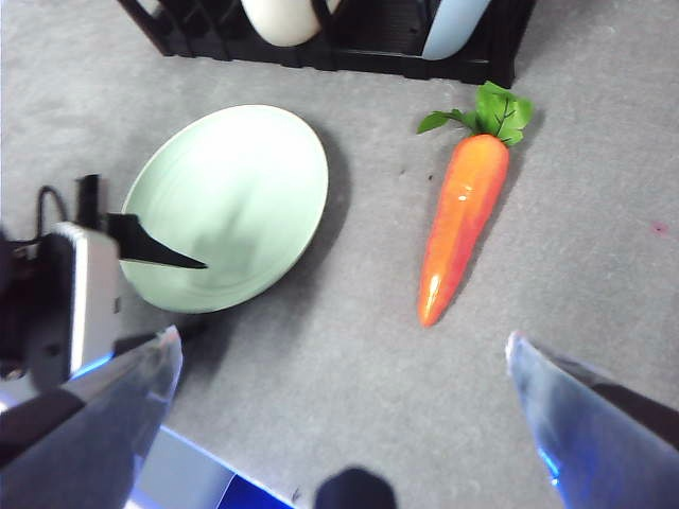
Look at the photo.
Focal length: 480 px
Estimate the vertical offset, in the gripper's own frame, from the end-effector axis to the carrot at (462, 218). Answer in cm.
down by 2.5
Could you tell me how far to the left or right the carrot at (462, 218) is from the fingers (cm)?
right by 7.9
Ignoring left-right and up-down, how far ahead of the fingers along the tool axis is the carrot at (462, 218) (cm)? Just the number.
20.0
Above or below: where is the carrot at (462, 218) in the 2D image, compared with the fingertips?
above
